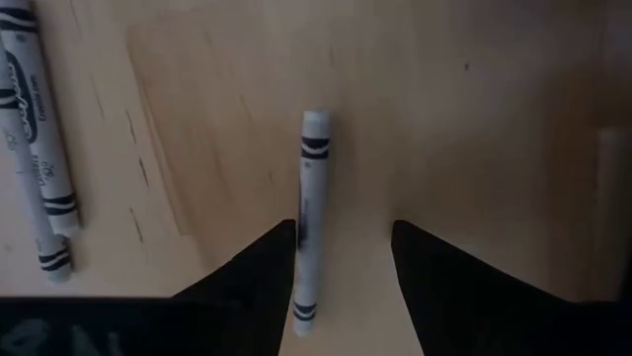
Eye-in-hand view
the spot at pixel <41, 113> vs the spot at pixel <100, 267>, which is further away
Answer: spot at pixel <100, 267>
Need to know the nearer one: the spot at pixel <411, 329> or the spot at pixel <323, 56>.
Answer: spot at pixel <323, 56>
If I'm looking through this camera, how far away is the spot at pixel <247, 217> (cm)?
Answer: 11.7
Depth estimate for the spot at pixel <269, 98>, please. [cm]
Answer: 10.5
What depth does the camera see the spot at pixel <517, 213> at (cm)?
Answer: 10.7
Any idea how far the spot at pixel <517, 213> is from the spot at pixel <411, 329> (cm)?
Answer: 5.9
